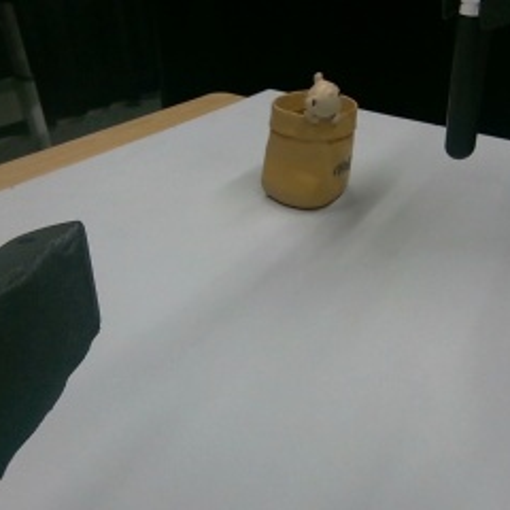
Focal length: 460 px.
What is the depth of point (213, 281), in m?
0.307
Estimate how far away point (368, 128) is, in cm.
56.5
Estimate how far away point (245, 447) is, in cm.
20.9
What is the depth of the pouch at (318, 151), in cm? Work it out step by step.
True size: about 6.8 cm
Edges: (268, 145), (350, 156)
Apparent size = sqrt((350 - 268)^2 + (156 - 145)^2) = 83 px
Depth = focal length * true size / apparent size = 460 * 6.8 / 83 = 37.7 cm
